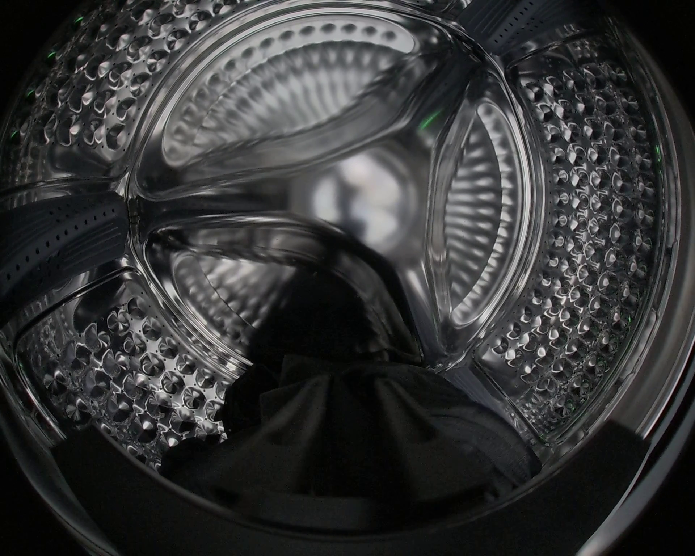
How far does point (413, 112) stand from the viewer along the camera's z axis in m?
0.120

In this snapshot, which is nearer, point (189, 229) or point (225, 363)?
point (189, 229)

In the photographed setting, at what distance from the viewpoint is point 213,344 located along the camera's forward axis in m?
0.192

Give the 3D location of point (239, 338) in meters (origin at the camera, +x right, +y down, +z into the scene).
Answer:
(-0.128, 0.072, 0.199)

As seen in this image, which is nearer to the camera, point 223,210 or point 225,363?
point 223,210

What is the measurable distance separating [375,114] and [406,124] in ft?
0.086

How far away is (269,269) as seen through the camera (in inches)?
6.62

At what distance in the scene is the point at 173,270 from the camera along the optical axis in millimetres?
160

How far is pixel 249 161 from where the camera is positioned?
0.130 metres

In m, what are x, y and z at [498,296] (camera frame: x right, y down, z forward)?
(0.199, 0.025, 0.206)

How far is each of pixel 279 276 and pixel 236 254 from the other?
4.7 cm

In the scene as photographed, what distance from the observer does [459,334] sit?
0.217 metres

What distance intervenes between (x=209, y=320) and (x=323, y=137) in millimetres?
223

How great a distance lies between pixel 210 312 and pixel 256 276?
0.080 meters

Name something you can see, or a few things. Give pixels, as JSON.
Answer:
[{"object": "drum", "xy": [586, 218]}]

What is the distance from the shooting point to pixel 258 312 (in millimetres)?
185

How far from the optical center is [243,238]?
15.6 cm
